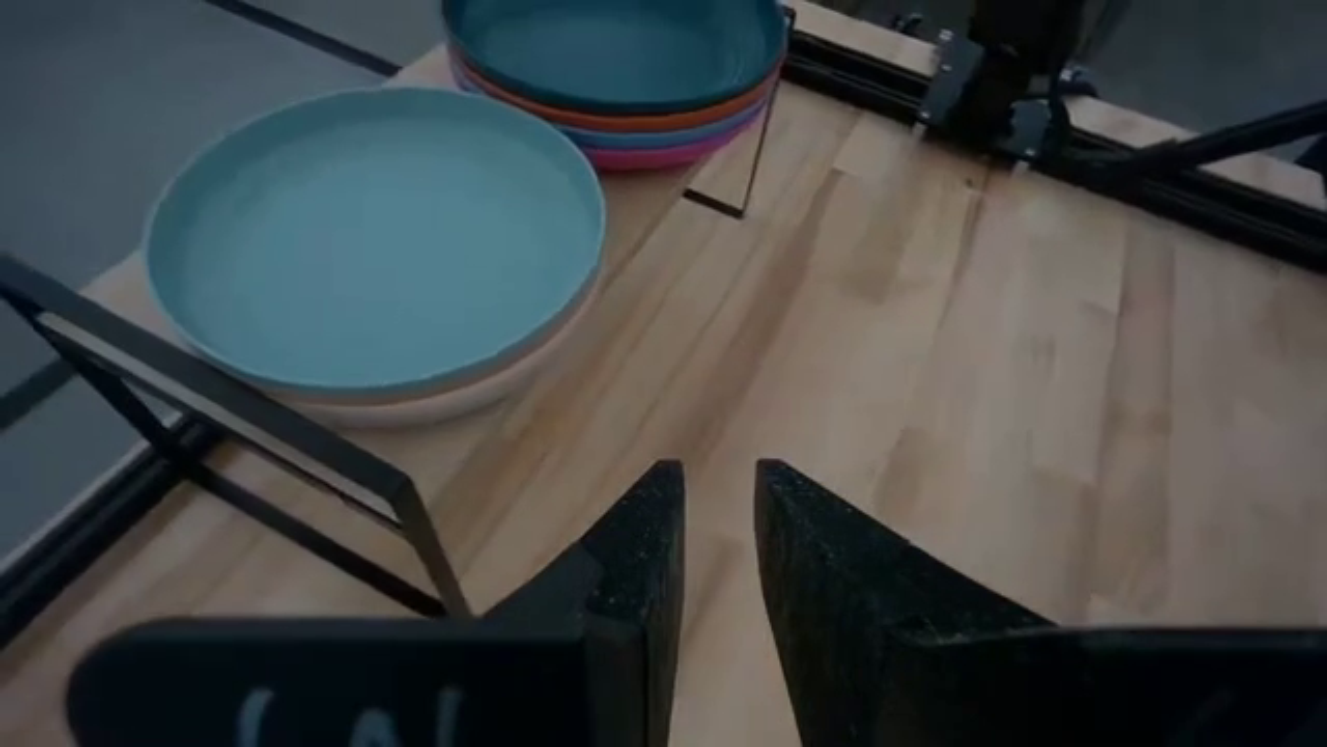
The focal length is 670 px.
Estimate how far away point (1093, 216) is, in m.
0.650
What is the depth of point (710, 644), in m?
0.377
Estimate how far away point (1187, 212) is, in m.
0.652
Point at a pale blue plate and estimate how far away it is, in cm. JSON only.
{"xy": [374, 229], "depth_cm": 30.5}
